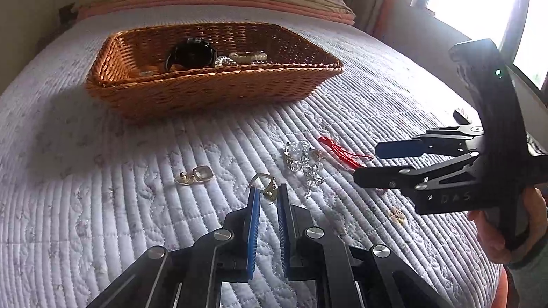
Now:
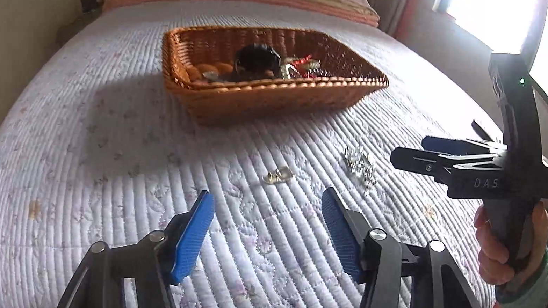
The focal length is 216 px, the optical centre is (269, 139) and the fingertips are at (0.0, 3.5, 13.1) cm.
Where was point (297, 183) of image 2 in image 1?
[217, 185]
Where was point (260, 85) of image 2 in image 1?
[172, 76]
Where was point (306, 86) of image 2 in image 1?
[230, 72]
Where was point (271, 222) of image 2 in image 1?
[180, 228]
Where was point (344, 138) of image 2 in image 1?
[288, 132]
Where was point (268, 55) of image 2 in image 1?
[204, 49]
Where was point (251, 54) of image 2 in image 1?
[184, 49]
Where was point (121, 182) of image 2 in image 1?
[54, 183]
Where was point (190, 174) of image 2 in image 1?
[110, 175]
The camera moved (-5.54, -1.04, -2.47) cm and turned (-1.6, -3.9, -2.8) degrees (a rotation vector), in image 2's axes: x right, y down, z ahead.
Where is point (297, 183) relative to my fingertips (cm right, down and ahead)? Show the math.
In image 1: (217, 185)
Lens distortion: small
With the camera's turn undone = (217, 185) rotated by (1.6, 3.9, 2.8) degrees = (231, 176)
Disparity in x = 231 - 297 = -66 px
Pixels from centre = 231 - 269 = -38 px
Depth = (focal length * move right - pixels from centre * move ahead) / disparity = (216 * (-5.54) - (-38) * (-2.47)) / (-66) = (-1196.64 - 93.86) / (-66) = -1290.5 / (-66) = 19.6 cm
Right of the camera = (x - centre x) * depth / focal length = (297 - 269) * 19.6 / 216 = 2.5 cm
Down from the camera = (y - centre y) * depth / focal length = (183 - 139) * 19.6 / 216 = 4.0 cm
From the fingertips = (right, down, depth) - fingertips = (2.5, 4.0, 19.6) - (0.0, 3.5, 13.1) = (2.5, 0.5, 6.5) cm
If I closed now, would that point be between the fingertips? no
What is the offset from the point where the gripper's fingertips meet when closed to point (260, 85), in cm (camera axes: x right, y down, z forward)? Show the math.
In image 1: (172, 76)
Lens distortion: too large to triangulate
Depth: about 18.1 cm
Right of the camera = (x - centre x) * depth / focal length = (260 - 269) * 18.1 / 216 = -0.8 cm
Down from the camera = (y - centre y) * depth / focal length = (85 - 139) * 18.1 / 216 = -4.5 cm
From the fingertips = (right, down, depth) - fingertips = (-0.8, -4.5, 18.1) - (0.0, 3.5, 13.1) = (-0.8, -8.0, 5.0) cm
If I closed now, would that point be between the fingertips? no
